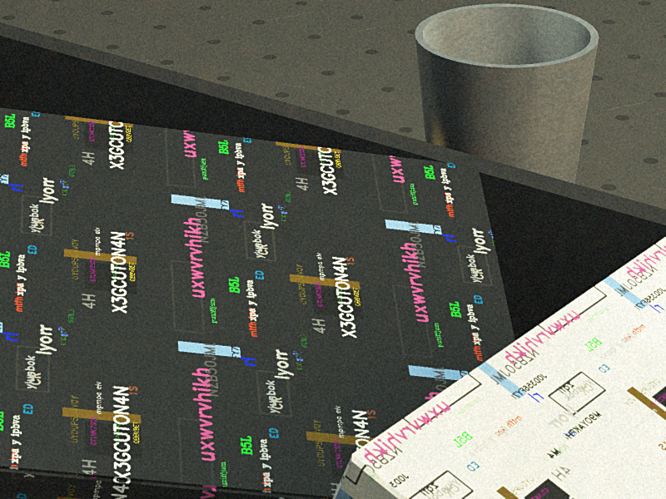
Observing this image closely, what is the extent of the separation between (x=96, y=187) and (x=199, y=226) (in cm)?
3.4

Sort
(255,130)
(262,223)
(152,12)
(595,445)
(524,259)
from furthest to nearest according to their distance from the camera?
(152,12), (255,130), (524,259), (262,223), (595,445)

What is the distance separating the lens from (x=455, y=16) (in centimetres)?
90.8

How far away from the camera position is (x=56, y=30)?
1168mm

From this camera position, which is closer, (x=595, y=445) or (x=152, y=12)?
(x=595, y=445)

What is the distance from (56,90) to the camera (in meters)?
0.938

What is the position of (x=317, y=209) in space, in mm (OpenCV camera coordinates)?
(-5, -12, 731)

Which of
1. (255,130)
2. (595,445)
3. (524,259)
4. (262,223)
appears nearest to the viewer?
(595,445)

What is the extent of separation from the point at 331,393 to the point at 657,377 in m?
0.177

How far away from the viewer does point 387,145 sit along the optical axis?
0.842 m

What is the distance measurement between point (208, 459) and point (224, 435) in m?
0.011

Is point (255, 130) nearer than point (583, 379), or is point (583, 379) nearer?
point (583, 379)

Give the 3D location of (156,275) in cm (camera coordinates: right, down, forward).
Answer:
(-5.2, 0.8, 69.0)

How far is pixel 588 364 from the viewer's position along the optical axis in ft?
1.638

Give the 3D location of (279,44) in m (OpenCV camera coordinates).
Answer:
(-0.026, -0.101, 1.149)

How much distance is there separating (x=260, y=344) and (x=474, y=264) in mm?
86

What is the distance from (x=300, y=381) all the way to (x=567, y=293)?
0.176 metres

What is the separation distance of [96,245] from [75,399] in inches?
2.68

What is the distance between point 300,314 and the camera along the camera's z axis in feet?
2.263

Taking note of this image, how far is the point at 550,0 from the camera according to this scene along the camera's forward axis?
120.7cm

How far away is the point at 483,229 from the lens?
2.435 feet

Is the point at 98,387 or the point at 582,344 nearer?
the point at 582,344

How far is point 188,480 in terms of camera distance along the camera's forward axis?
2.054 ft
